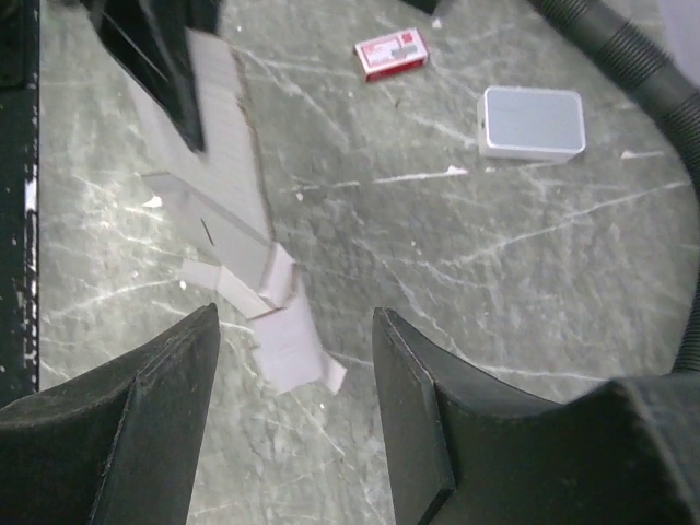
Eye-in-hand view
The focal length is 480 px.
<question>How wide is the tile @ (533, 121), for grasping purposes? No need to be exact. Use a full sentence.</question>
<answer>To grasp the tile @ (533, 121), the gripper must open about 11 centimeters.</answer>
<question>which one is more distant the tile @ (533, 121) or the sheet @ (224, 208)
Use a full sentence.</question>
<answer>Checking the tile @ (533, 121) against the sheet @ (224, 208), the farther from the camera turns out to be the tile.</answer>
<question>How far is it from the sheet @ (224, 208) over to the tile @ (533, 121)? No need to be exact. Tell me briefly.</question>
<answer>Straight-line distance, the sheet @ (224, 208) to the tile @ (533, 121): 36 centimeters.</answer>
